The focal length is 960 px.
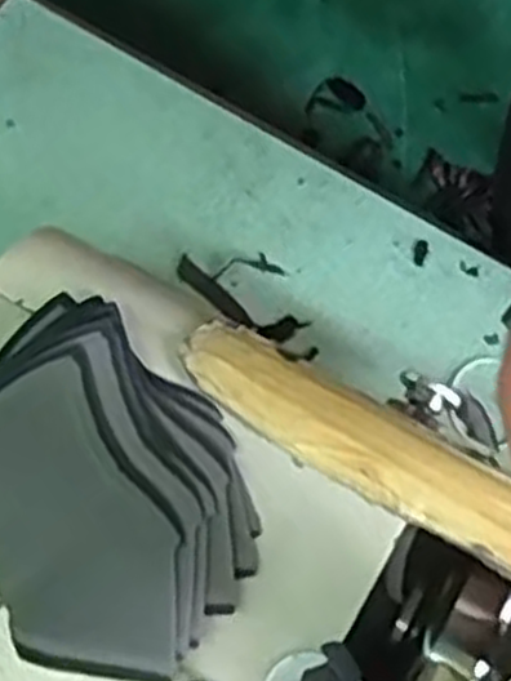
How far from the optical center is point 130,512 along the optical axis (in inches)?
15.82

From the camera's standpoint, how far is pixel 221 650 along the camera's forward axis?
0.401m

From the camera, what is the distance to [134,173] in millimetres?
610

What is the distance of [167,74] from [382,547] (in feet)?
1.172

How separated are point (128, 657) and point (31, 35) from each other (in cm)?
42.1

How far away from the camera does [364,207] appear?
1.923ft

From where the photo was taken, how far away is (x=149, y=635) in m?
0.391

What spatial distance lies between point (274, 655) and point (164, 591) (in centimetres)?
5.2

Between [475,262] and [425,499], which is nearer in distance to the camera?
[425,499]

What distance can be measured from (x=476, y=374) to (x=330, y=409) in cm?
15.9

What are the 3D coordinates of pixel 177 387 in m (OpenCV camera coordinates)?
(-0.034, 0.020, 0.428)

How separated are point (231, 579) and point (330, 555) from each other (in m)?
0.042

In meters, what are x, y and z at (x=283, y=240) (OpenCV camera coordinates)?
(0.017, -0.062, 0.587)

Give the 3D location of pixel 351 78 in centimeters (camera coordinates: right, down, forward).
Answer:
(14.2, -38.9, 139.1)

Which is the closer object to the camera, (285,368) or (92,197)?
(285,368)

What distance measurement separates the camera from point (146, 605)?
39.4 cm

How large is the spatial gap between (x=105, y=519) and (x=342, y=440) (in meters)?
0.103

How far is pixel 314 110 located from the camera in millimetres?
1387

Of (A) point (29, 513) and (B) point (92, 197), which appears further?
(B) point (92, 197)

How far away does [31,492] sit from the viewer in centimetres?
40.8

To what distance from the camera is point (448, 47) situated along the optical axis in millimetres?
1389

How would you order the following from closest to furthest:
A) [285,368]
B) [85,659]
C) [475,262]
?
[85,659] < [285,368] < [475,262]

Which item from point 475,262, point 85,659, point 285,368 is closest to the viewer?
point 85,659
